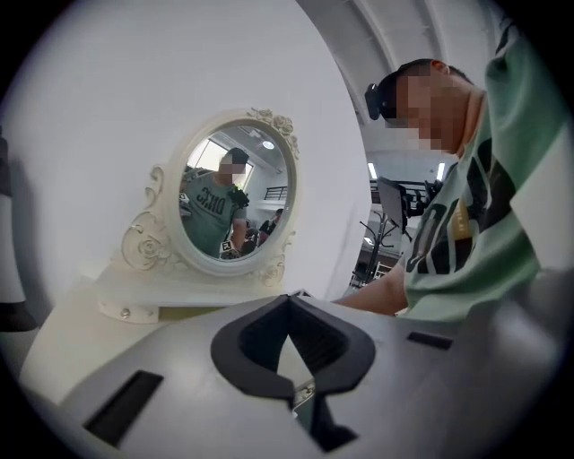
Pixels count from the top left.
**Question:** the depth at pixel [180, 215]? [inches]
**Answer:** approximately 14 in

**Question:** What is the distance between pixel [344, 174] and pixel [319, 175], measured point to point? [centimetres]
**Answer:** approximately 39 cm

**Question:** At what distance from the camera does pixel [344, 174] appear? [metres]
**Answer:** approximately 1.01 m

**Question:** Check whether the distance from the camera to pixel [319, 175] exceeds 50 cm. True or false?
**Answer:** true

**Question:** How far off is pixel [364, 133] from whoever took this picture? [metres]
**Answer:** approximately 3.94 m

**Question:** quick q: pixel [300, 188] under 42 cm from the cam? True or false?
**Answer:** false

